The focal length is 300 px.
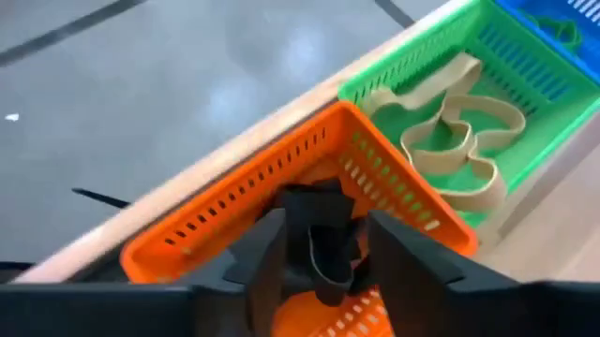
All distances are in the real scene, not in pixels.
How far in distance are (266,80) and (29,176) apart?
3.066 feet

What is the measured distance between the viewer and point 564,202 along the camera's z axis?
234 mm

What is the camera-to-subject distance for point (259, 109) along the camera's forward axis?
47.87 inches

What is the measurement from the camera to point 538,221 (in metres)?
0.23

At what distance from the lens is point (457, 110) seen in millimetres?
249

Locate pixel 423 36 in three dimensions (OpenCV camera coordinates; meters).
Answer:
(0.084, -0.094, 0.210)

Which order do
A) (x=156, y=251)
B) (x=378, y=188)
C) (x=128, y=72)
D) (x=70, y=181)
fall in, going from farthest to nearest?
(x=128, y=72) > (x=70, y=181) > (x=378, y=188) > (x=156, y=251)

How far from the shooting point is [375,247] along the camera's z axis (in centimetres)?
9.5

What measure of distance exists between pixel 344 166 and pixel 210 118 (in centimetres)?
106.6

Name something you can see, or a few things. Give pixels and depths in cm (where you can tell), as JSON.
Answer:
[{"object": "black rubber band", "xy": [328, 260]}, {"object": "orange basket", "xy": [282, 178], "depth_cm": 20.1}, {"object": "green basket", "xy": [525, 94], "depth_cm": 23.8}, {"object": "blue basket", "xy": [562, 23], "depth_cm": 28.1}]

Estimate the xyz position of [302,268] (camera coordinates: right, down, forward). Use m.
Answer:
(0.000, 0.056, 0.175)

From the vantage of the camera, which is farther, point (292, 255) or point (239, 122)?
point (239, 122)

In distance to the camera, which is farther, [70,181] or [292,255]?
[70,181]

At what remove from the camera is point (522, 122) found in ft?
0.77

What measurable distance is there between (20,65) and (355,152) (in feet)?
5.30

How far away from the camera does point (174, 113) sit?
3.900 ft

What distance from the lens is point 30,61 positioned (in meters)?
1.23

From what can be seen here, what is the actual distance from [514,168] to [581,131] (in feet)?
0.42
